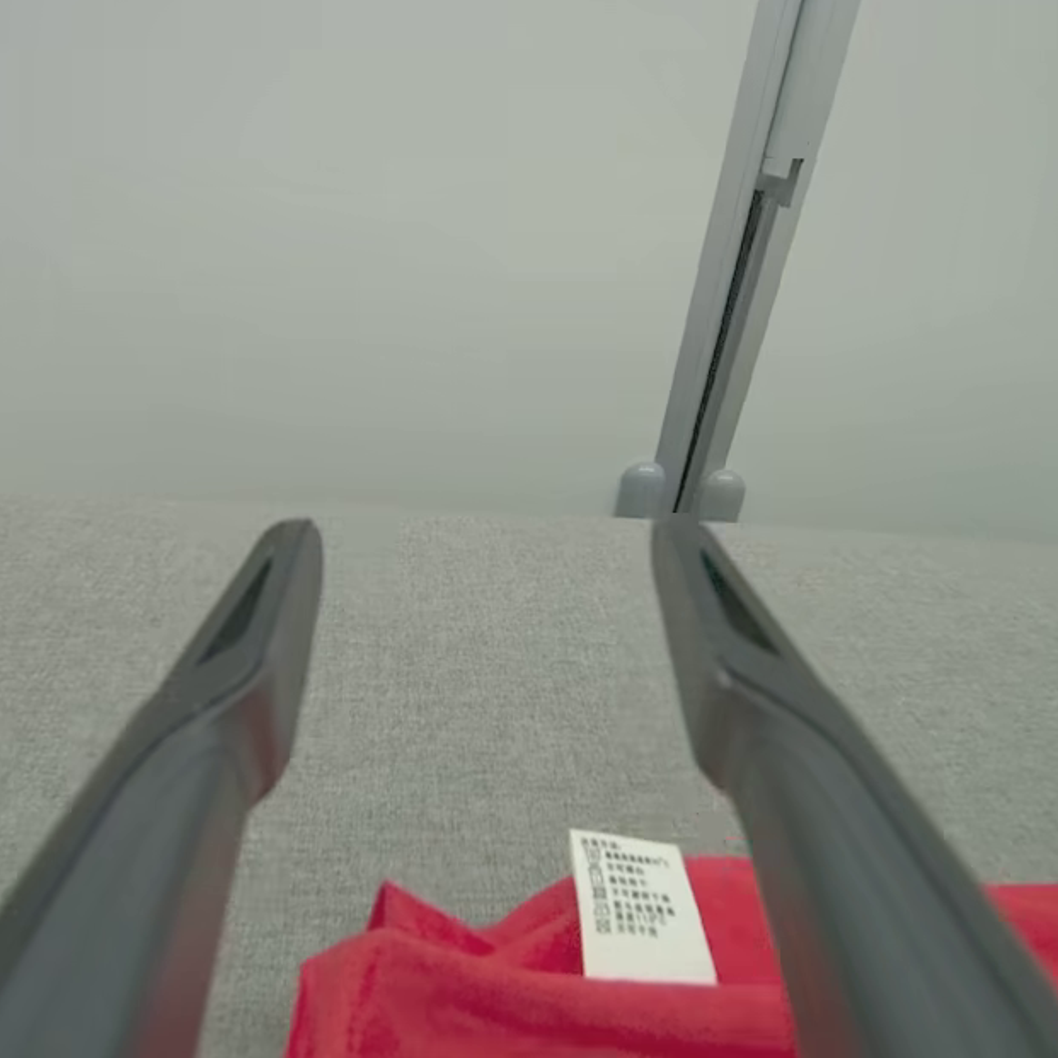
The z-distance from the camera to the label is 17 centimeters.
